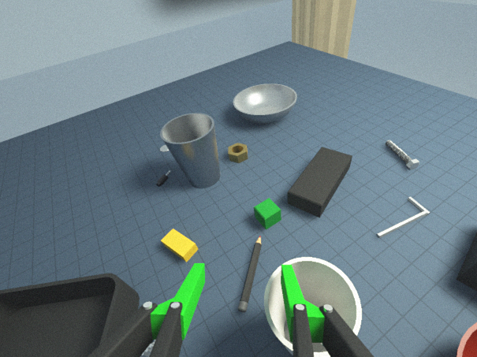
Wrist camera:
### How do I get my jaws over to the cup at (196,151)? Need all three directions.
Should be 7.0 cm left, 8.1 cm up and 16.0 cm forward.

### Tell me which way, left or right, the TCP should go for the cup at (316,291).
Right, that's it.

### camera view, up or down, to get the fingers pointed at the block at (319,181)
Up in the wrist-cam view.

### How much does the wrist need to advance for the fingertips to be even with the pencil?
Something like 8.0 cm.

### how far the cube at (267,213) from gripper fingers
That's about 13.1 cm.

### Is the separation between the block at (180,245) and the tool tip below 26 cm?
Yes.

